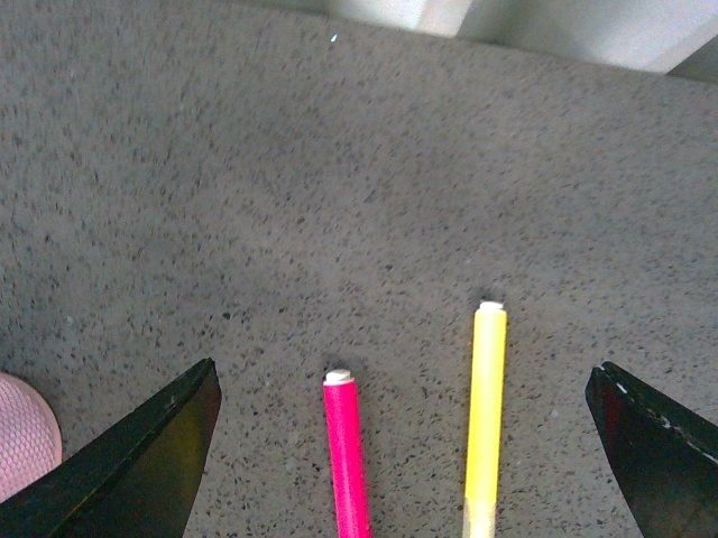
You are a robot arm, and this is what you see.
(1) Please estimate the fingertips' distance from the pink pen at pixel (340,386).
Options: 11 centimetres | 6 centimetres
Solution: 11 centimetres
